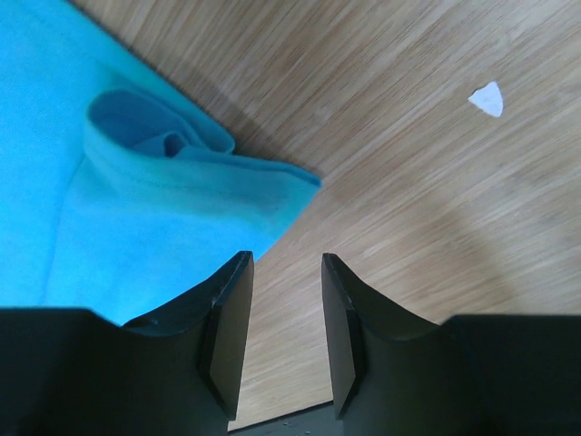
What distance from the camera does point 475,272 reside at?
18.0 centimetres

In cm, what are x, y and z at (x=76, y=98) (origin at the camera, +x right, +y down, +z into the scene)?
(-8.7, -4.8, 14.1)

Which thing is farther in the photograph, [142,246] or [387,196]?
[142,246]

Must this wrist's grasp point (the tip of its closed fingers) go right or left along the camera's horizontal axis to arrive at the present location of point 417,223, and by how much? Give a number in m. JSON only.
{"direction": "right", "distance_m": 0.061}

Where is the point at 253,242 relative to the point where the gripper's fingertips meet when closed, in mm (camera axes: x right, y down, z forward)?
(-16, -6, 25)

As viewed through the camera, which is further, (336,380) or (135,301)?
(135,301)

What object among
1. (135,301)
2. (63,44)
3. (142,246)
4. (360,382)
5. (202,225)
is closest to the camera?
(360,382)

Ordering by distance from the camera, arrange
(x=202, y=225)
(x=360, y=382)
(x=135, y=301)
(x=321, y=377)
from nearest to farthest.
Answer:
(x=360, y=382) → (x=202, y=225) → (x=135, y=301) → (x=321, y=377)

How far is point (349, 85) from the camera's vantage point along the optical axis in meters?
0.127

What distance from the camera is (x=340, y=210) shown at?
0.164 m

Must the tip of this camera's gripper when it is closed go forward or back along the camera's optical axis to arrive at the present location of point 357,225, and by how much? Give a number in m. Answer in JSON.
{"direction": "forward", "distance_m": 0.020}

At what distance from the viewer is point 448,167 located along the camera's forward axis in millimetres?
143

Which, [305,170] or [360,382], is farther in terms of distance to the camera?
[305,170]

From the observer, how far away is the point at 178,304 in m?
0.089

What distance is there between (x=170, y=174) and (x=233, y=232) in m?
0.044

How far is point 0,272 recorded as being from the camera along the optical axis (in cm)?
23.0

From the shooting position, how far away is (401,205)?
158 millimetres

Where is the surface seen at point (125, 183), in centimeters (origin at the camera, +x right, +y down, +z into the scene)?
(-6.6, -1.4, 14.1)

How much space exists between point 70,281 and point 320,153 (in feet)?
0.583

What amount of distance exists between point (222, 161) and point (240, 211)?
25mm

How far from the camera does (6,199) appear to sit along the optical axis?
0.605ft

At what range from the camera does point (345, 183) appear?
0.155m

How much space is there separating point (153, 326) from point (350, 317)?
0.139 feet

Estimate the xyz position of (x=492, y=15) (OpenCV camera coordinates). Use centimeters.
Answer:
(6.1, -6.2, 10.8)

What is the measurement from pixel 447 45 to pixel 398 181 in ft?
0.178

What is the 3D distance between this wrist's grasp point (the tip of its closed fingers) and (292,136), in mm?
51

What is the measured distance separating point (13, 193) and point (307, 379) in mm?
233
